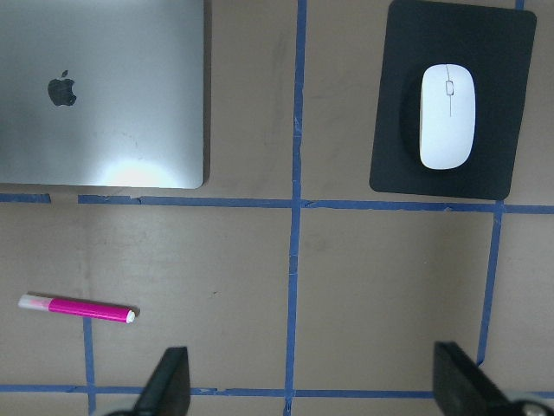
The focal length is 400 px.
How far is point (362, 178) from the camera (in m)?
0.461
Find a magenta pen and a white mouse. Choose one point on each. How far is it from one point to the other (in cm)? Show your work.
Magenta pen: at (77, 306), depth ≈ 47.1 cm
White mouse: at (447, 116), depth ≈ 42.4 cm
Difference in the image plane ≈ 46.8 cm
Depth difference = 47.1 - 42.4 = 4.7 cm
Distance = √(difference in the image plane² + depth difference²) = √(46.8² + 4.7²) = 47.0 cm
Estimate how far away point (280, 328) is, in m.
0.490
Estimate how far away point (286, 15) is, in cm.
43.1
